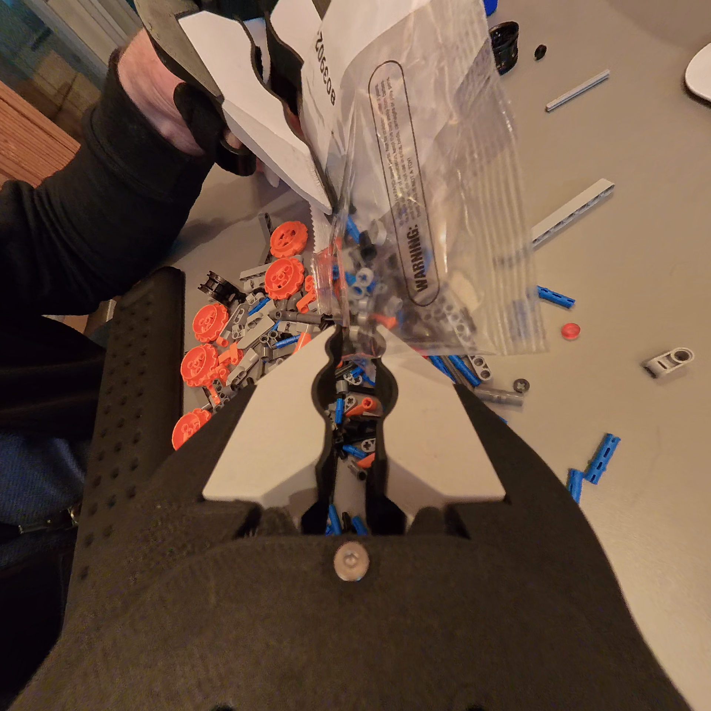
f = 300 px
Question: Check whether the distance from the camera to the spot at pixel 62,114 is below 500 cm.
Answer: yes

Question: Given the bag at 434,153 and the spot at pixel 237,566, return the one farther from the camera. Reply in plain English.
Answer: It's the bag at 434,153.

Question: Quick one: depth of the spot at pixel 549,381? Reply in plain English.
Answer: It's about 15.7 cm away.

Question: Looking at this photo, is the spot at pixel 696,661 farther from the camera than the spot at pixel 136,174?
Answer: no

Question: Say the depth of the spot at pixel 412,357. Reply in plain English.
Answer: Close to 10.8 cm.

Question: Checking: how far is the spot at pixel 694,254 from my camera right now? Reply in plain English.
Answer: Its depth is about 14.9 cm.

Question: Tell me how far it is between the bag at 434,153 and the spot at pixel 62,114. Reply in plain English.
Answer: It's about 422.4 cm.

